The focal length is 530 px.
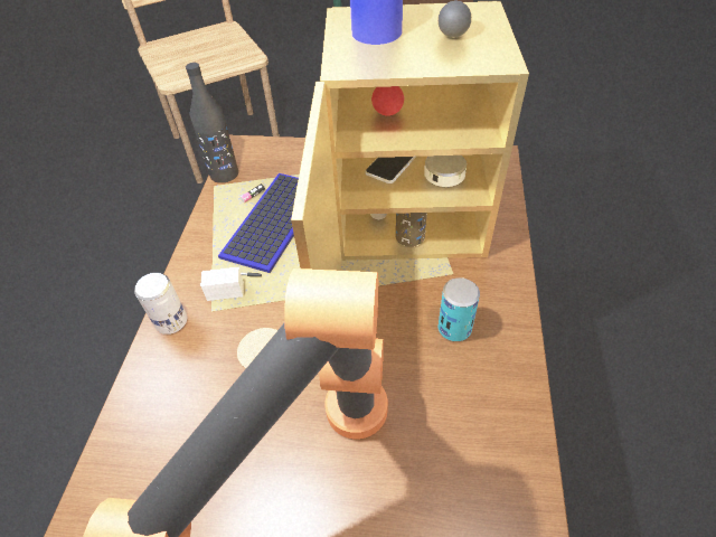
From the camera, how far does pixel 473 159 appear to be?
3.714 feet

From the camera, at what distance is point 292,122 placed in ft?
8.48

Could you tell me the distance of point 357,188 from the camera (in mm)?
1086

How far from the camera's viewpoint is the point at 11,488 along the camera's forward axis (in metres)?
1.48

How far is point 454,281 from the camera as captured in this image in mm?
960

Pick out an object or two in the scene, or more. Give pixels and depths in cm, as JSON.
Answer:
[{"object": "ball", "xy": [454, 19], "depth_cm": 86.6}, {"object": "keyboard", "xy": [265, 228], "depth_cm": 121.8}, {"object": "can", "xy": [161, 303], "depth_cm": 98.2}]

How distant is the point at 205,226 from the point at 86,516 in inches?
25.59

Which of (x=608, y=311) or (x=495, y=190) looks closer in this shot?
(x=495, y=190)

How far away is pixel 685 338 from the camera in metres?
1.71

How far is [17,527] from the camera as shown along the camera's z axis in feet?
4.64

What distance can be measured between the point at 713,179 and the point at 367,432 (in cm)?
207.5

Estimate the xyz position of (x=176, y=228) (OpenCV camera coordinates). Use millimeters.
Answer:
(-738, -161, 2134)

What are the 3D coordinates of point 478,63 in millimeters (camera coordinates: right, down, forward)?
(195, -332, 850)

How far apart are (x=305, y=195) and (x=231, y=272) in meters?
0.48

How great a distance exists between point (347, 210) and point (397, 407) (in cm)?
39.2

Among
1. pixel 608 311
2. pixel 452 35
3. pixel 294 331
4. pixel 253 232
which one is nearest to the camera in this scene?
pixel 294 331

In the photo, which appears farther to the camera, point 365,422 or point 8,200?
point 8,200

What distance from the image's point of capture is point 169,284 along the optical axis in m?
0.99
